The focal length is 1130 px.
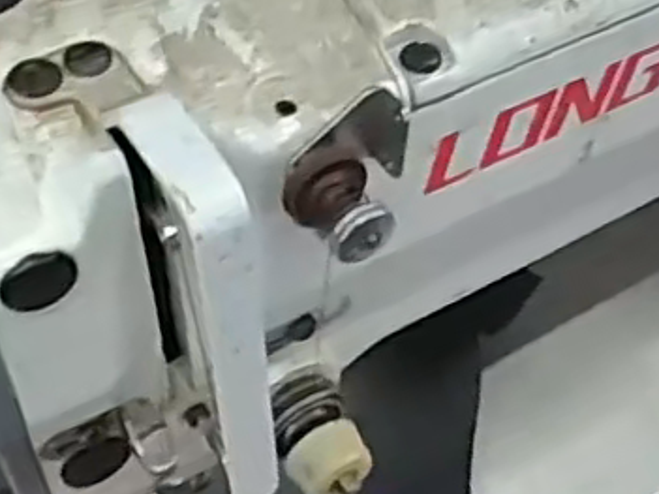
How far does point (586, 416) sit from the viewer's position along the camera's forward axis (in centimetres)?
42.8

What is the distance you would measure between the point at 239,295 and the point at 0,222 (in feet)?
0.136

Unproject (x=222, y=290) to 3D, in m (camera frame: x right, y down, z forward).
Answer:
(-0.018, 0.007, 0.194)

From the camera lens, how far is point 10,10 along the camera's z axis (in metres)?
0.221

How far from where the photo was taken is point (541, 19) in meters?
0.230

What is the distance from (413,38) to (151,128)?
61 mm

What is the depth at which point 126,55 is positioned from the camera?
215 millimetres

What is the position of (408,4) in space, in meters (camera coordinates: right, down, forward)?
(0.016, -0.049, 0.227)

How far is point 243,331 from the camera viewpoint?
204mm

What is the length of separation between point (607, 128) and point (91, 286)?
130mm

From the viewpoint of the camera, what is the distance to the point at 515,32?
228 millimetres

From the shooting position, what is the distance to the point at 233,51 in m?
0.217

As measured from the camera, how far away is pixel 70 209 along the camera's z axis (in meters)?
0.198

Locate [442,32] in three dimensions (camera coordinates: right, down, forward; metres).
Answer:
(0.023, -0.043, 0.224)

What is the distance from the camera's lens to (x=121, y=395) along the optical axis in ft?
0.848
